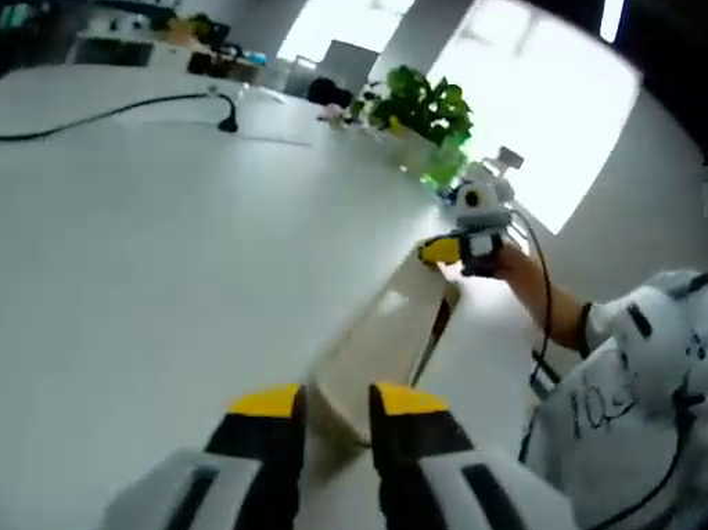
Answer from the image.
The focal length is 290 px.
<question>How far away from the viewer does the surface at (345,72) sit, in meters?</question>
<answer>2.430 m.</answer>
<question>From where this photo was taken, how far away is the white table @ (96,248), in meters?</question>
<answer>Approximately 0.141 m.</answer>
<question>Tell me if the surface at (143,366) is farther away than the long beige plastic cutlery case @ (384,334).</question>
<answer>No.</answer>
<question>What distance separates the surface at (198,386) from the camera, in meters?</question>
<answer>0.126 m.</answer>
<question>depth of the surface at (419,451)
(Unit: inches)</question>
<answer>Around 2.8 in.</answer>
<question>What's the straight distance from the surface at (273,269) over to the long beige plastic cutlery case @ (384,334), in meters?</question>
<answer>About 0.102 m.</answer>
